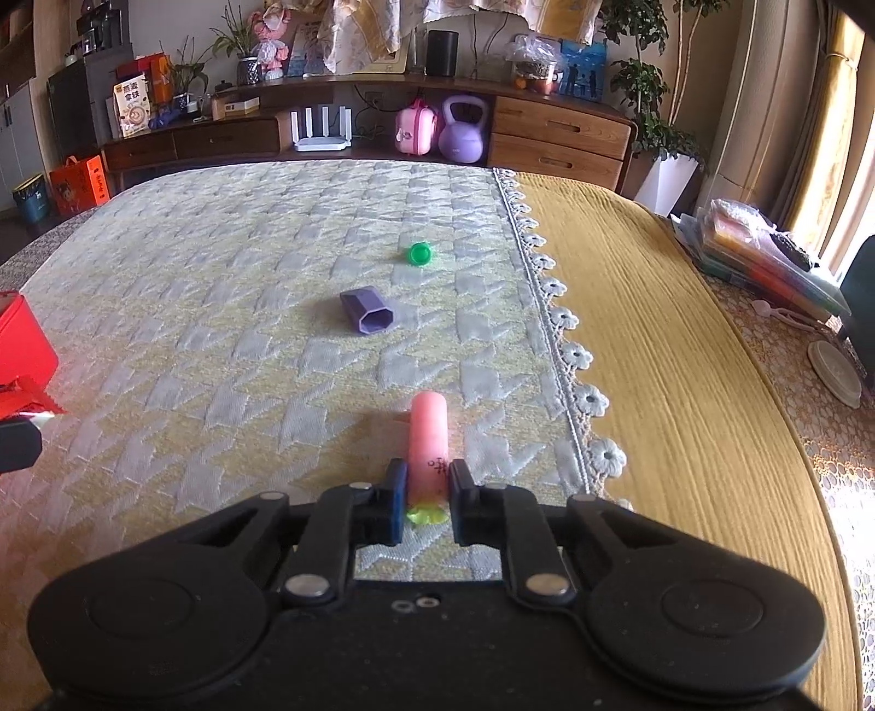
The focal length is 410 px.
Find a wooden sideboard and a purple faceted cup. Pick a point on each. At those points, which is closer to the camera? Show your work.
Wooden sideboard: pixel (382, 126), depth ~ 155.9 cm
Purple faceted cup: pixel (369, 317), depth ~ 23.4 cm
Compare the depths: 23.4 < 155.9
Closer to the camera: purple faceted cup
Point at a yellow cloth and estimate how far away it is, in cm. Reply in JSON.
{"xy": [683, 356], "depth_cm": 24.1}
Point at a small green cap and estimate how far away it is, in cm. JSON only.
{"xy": [419, 254], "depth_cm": 28.1}
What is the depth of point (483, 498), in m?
0.10
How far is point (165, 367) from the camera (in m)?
0.20
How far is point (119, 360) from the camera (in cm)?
20.5
